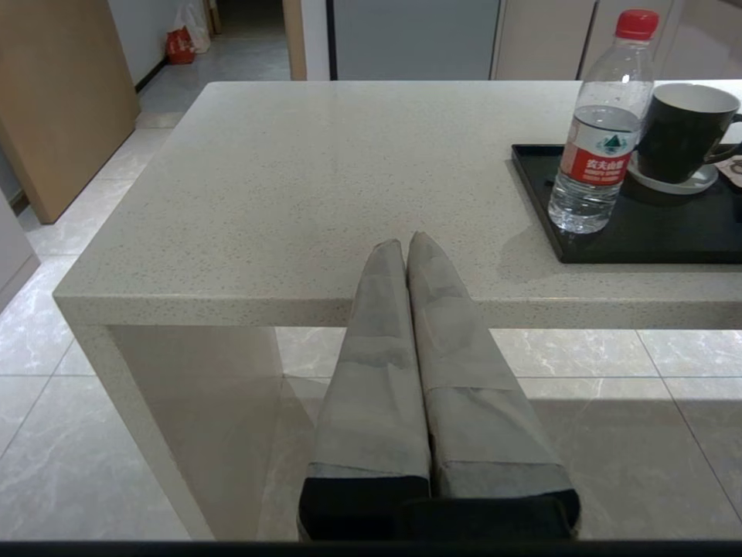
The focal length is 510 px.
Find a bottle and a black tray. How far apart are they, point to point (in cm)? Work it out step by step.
Bottle: at (614, 97), depth ≈ 45.3 cm
Black tray: at (702, 227), depth ≈ 55.8 cm
Offset in the image plane ≈ 18.3 cm
Depth offset = 55.8 − 45.3 = 10.5 cm
Distance = √(offset in the image plane² + depth offset²) = √(18.3² + 10.5²) = 21.1 cm
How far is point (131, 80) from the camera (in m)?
2.960
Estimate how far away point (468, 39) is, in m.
1.976
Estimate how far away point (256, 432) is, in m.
1.140
